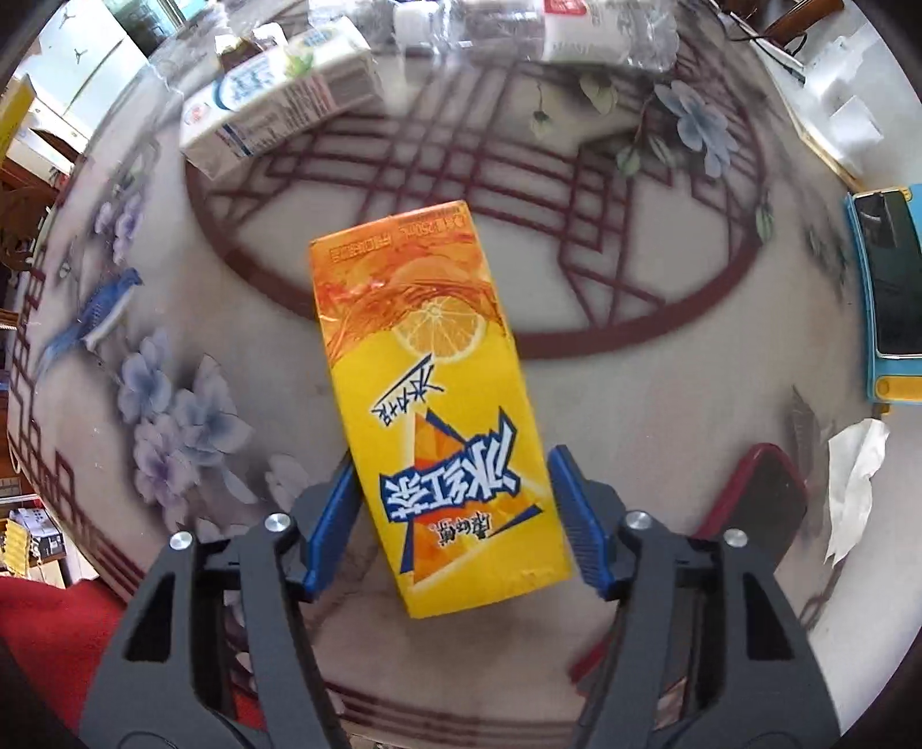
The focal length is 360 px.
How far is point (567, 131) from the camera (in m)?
0.154
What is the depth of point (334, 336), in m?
0.104
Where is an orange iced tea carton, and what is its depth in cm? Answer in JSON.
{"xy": [437, 397], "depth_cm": 10.2}
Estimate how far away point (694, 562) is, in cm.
6.1
